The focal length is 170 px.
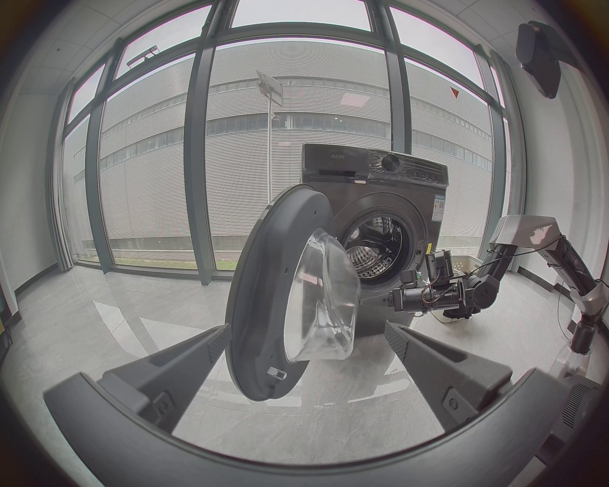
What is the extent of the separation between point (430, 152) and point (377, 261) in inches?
42.42

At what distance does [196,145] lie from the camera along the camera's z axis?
35.04 inches

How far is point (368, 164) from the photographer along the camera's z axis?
1.548ft

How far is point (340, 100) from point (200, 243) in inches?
56.09

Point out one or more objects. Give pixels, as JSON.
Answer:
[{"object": "open door", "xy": [266, 291]}]

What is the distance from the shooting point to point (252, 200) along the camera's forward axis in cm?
112.5

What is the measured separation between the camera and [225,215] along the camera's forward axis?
1.146 m

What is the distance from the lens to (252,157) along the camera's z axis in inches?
40.56

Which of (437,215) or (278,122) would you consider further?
(278,122)

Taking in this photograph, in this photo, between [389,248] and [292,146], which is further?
[292,146]

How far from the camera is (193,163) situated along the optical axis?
0.904 m

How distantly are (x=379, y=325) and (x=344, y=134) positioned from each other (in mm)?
1193

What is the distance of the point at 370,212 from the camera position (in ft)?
1.737

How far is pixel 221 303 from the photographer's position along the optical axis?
0.961 meters

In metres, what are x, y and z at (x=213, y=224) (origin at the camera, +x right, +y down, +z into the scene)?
(-0.689, -0.139, 1.162)

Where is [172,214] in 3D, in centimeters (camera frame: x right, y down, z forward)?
(-107.7, -23.5, 112.2)

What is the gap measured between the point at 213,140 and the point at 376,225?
1.201 m

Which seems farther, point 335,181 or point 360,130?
point 360,130
